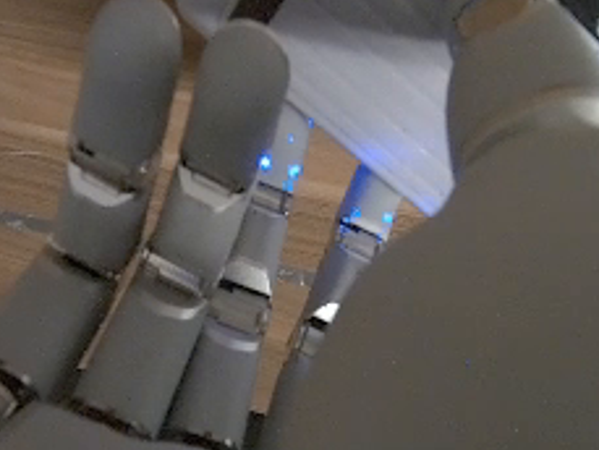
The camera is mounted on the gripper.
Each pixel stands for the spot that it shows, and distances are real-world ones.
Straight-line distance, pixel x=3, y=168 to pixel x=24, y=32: 10.5 centimetres.
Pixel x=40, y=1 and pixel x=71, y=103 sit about 5.0 centimetres from each other.
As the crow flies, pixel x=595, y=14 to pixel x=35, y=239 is 33.3 centimetres.
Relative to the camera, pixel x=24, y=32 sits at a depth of 24.9 centimetres.
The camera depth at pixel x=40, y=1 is 23.5 centimetres.
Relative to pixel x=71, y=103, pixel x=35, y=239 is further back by 10.4 centimetres.
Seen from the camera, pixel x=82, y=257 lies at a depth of 10.9 centimetres.
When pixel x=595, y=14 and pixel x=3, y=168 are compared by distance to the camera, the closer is pixel x=595, y=14.
